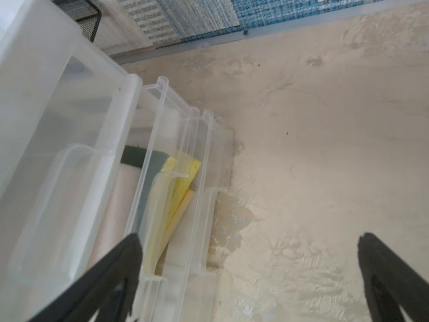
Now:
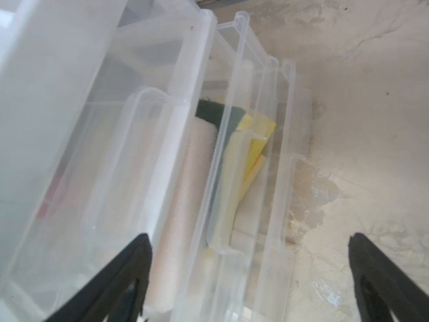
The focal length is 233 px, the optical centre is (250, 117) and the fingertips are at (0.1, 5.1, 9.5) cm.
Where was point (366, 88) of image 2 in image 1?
[273, 129]
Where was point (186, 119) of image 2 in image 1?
[111, 167]
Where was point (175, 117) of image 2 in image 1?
[101, 166]
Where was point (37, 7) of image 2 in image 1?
out of view
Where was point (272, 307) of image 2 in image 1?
out of view
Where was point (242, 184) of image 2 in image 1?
[168, 218]
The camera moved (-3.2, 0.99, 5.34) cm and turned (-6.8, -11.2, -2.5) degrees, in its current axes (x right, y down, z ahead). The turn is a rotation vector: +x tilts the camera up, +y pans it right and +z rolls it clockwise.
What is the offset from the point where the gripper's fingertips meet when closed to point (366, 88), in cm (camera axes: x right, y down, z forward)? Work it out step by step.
Same point in image 1: (273, 129)
Lens distortion: small
Corrected for the turn = (273, 129) rotated by (6.8, 11.2, 2.5) degrees = (321, 103)
Shift in x = 321 - 366 = -45 px
Pixels from centre = 321 - 250 = 71 px
Depth = (focal length · move right - pixels from centre · move ahead) / shift = (233 · (-3.2) - 71 · 5.34) / (-45) = (-745.6 - 379.14) / (-45) = -1124.74 / (-45) = 25.0 cm
Right of the camera = (x - centre x) · depth / focal length = (366 - 250) · 25.0 / 233 = 12.4 cm
Down from the camera = (y - centre y) · depth / focal length = (88 - 117) · 25.0 / 233 = -3.1 cm
Offset = (right, down, depth) - fingertips = (12.4, -3.1, 25.0) - (0.1, 5.1, 9.5) = (12.3, -8.2, 15.5) cm
If I closed now, would that point be between the fingertips? no
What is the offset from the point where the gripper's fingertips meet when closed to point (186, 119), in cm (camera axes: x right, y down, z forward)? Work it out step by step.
Same point in image 1: (111, 167)
Lens distortion: small
Corrected for the turn = (111, 167) rotated by (6.8, 11.2, 2.5) degrees = (167, 131)
Shift in x = 167 - 186 = -19 px
Pixels from centre = 167 - 250 = -83 px
Depth = (focal length · move right - pixels from centre · move ahead) / shift = (233 · (-3.2) - (-83) · 5.34) / (-19) = (-745.6 - (-443.22)) / (-19) = -302.38 / (-19) = 15.9 cm
Right of the camera = (x - centre x) · depth / focal length = (186 - 250) · 15.9 / 233 = -4.4 cm
Down from the camera = (y - centre y) · depth / focal length = (119 - 117) · 15.9 / 233 = 0.1 cm
Offset = (right, down, depth) - fingertips = (-4.4, 0.1, 15.9) - (0.1, 5.1, 9.5) = (-4.5, -5.0, 6.4) cm
If I closed now, would that point be between the fingertips? no
